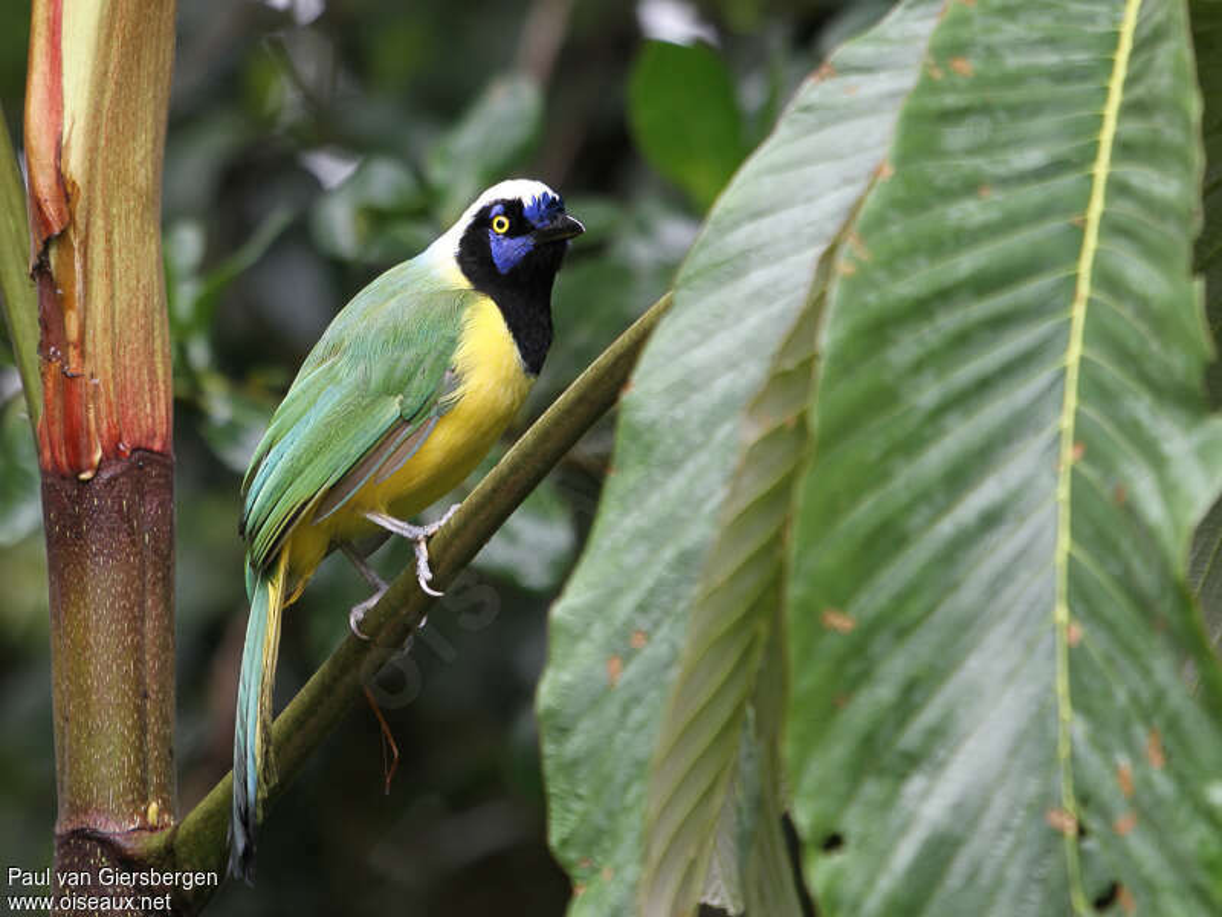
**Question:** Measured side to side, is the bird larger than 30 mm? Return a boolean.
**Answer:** true

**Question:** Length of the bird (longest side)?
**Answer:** Looks like 260 mm.

